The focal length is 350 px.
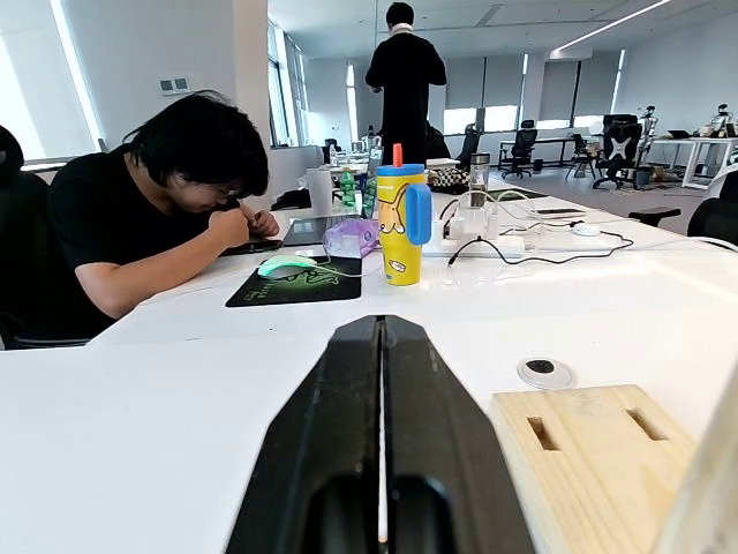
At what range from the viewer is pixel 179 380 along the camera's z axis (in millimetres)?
420

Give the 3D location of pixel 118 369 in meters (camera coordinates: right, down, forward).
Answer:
(-0.331, 0.087, 0.449)

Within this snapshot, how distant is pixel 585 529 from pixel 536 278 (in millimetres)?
496

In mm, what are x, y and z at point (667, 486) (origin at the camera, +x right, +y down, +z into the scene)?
(194, 123, 231)

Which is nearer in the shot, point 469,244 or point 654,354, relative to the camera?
point 654,354

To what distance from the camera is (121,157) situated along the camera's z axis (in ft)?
2.663

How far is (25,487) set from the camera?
287mm

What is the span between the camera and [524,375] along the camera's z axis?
15.07 inches

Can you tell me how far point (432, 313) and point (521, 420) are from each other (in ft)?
0.870

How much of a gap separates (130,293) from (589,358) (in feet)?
2.537

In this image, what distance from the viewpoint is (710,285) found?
0.560 meters

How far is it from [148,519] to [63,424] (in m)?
0.184

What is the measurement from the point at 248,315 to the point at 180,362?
0.140m

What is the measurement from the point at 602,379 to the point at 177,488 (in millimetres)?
416

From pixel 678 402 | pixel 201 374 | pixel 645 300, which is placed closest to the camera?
pixel 678 402

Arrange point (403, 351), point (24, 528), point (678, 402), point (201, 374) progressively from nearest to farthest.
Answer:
1. point (403, 351)
2. point (24, 528)
3. point (678, 402)
4. point (201, 374)

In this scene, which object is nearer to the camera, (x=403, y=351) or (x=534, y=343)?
(x=403, y=351)

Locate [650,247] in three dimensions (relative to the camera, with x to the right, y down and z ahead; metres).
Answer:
(0.588, -0.117, 0.752)

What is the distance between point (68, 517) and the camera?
10.30 inches

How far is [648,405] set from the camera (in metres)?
0.298

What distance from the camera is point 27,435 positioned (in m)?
0.344

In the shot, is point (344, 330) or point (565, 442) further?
point (565, 442)

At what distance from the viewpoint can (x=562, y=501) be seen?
0.230 meters
